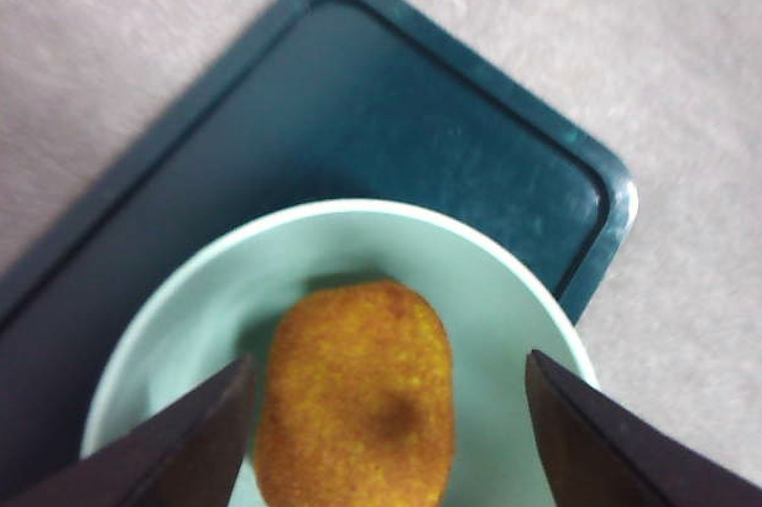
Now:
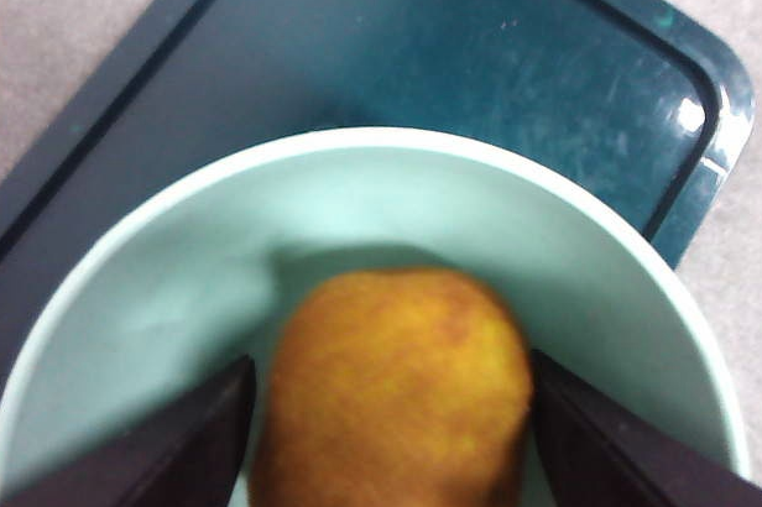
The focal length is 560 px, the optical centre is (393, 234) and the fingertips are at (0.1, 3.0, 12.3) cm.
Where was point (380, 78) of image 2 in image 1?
[357, 164]
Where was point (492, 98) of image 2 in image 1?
[442, 185]
